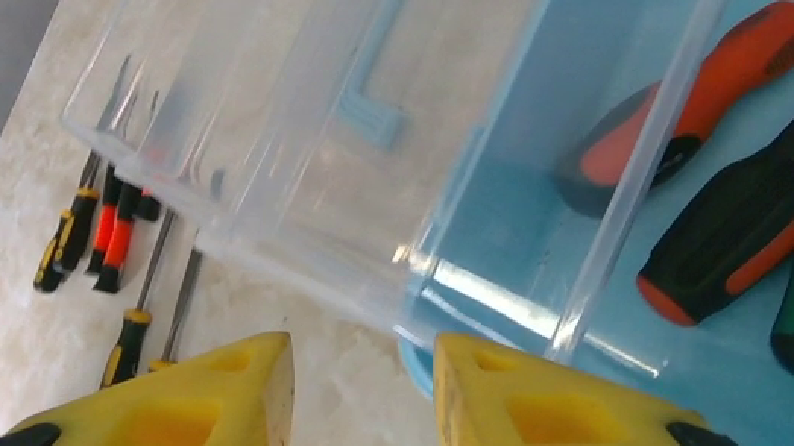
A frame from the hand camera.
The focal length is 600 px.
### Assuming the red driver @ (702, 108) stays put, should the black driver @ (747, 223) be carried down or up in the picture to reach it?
up

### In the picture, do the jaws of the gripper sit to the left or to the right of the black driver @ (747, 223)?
left

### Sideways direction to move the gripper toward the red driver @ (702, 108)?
right

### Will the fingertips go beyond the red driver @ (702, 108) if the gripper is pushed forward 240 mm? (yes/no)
Yes

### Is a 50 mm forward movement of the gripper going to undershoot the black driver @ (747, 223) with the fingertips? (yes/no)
Yes

